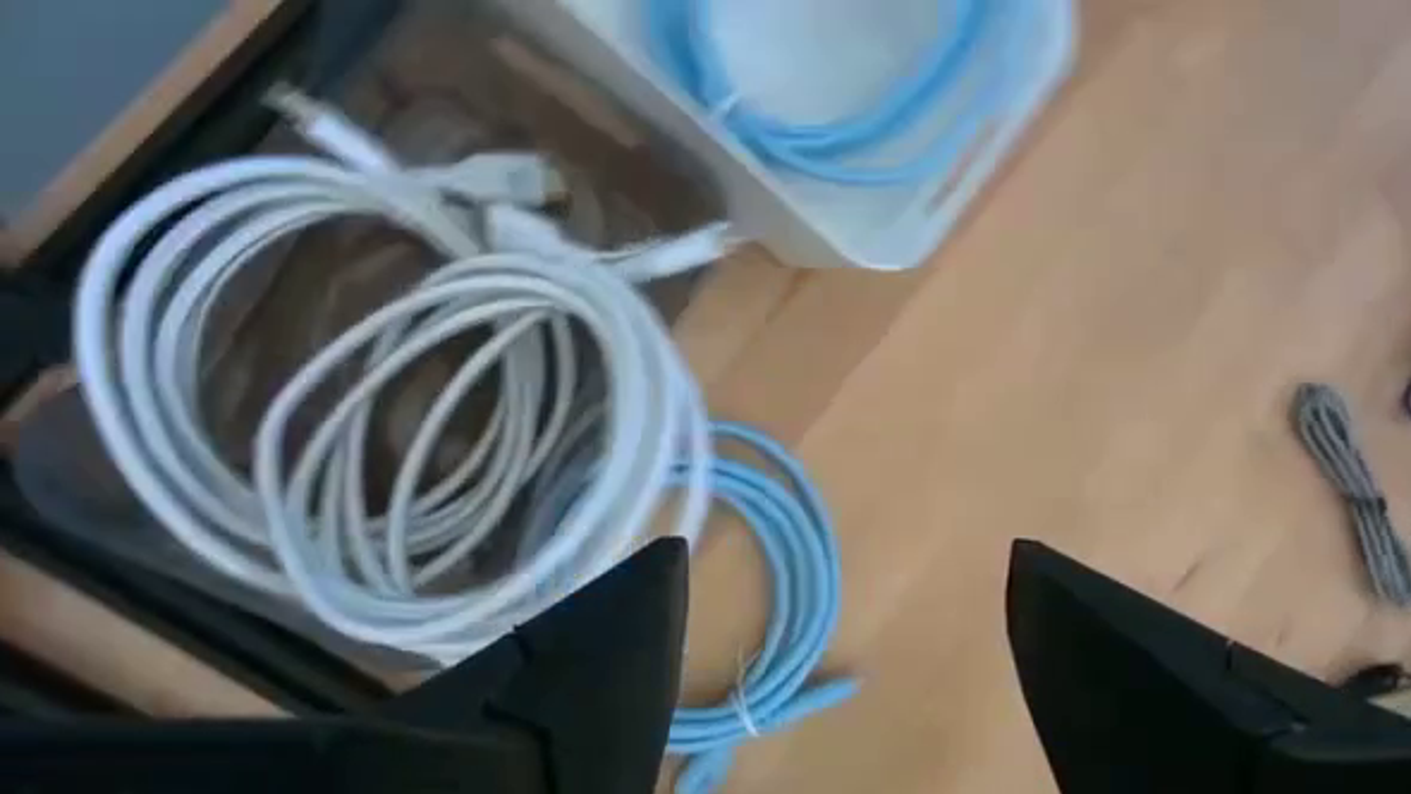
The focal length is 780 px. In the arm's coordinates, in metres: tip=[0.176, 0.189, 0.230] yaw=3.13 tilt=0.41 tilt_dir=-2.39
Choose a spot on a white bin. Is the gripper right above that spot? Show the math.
White bin: at (816, 51)
Where the gripper would land: (658, 459)
Error right in the image ≈ 0.083 m
Error up in the image ≈ 0.176 m
Image right, in the arm's axes = (cos(yaw), sin(yaw)) = (cos(3.13), sin(3.13)) = (-1.000, 0.012)
Image up, in the arm's axes = (-sin(yaw), cos(yaw)) = (-0.012, -1.000)
Move = error right · image right + error up · image up = 0.083 · (-1.000, 0.012) + 0.176 · (-0.012, -1.000) = (-0.085, -0.175) m
Target = tip + move = (0.176, 0.189) + (-0.085, -0.175) = (0.091, 0.014) m
Distance to move = √((-0.085)² + (-0.175)²) = 0.195 m
Lined up (within 0.02 m)? 0.195 ≥ 0.02, so no
